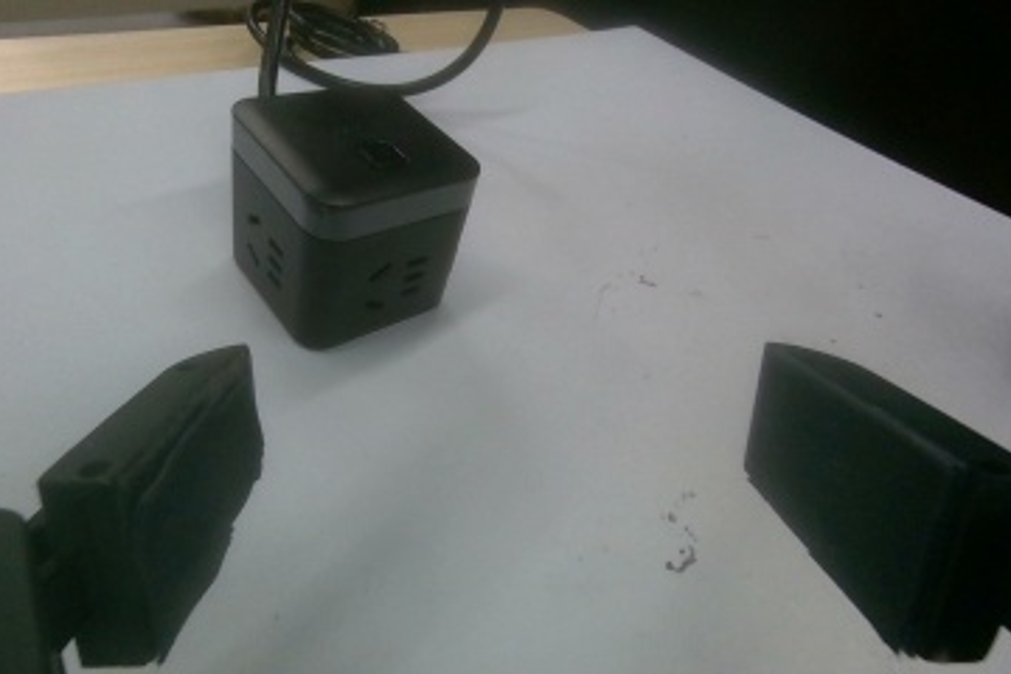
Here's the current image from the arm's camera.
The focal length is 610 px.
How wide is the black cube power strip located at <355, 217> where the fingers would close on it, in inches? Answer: 2.9
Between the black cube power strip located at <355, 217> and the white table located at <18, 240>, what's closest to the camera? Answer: black cube power strip
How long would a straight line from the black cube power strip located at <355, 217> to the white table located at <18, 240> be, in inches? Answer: 4.9
